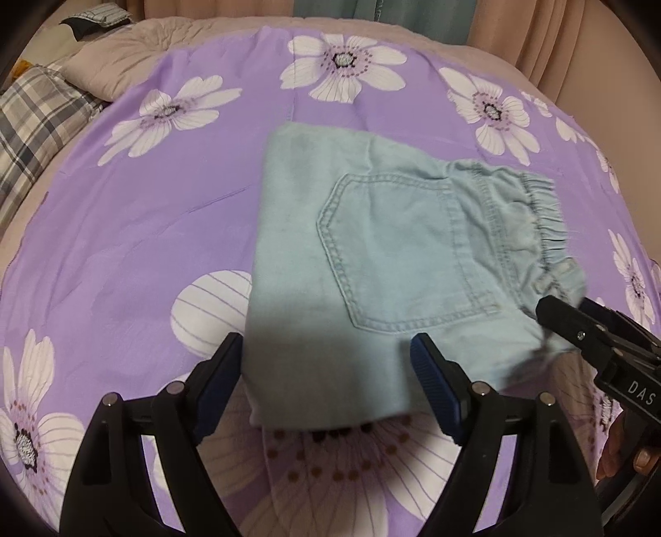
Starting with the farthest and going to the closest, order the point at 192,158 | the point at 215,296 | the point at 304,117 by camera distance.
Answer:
the point at 304,117
the point at 192,158
the point at 215,296

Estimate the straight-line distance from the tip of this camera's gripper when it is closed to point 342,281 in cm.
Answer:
2.7

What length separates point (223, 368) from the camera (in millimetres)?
87

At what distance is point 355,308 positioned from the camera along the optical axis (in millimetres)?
129

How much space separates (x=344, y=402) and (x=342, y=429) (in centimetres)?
1.9

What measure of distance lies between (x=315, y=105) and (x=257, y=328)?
0.983 ft

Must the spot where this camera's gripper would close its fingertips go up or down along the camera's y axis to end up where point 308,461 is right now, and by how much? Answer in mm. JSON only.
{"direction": "down", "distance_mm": 65}

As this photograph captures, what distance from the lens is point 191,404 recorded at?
0.06m

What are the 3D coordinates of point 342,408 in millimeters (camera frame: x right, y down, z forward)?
(4, 68, 108)

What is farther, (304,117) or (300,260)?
(304,117)

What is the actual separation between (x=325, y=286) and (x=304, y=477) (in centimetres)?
10.5

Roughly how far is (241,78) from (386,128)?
0.922 ft

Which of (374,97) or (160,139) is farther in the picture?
(374,97)

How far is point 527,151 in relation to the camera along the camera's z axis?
31.2cm

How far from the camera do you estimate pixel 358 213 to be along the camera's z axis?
153 mm

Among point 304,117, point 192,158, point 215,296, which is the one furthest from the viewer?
point 304,117

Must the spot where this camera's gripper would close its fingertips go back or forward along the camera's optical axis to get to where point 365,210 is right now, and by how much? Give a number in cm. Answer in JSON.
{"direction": "forward", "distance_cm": 2.5}

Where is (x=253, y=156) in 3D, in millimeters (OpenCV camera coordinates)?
(-79, -108, 224)

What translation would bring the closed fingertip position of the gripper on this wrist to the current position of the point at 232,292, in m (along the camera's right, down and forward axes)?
(-0.063, -0.019, 0.017)

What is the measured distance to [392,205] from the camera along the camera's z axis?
0.526ft

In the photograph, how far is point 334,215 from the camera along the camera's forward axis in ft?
0.49

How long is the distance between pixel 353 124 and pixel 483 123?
0.24m

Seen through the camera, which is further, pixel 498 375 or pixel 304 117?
pixel 304 117

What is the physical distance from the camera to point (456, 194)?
0.17 m

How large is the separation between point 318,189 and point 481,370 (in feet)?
0.48

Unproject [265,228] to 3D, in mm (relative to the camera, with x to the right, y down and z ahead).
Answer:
(-41, -23, 147)

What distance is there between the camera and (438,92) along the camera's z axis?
1.039 feet
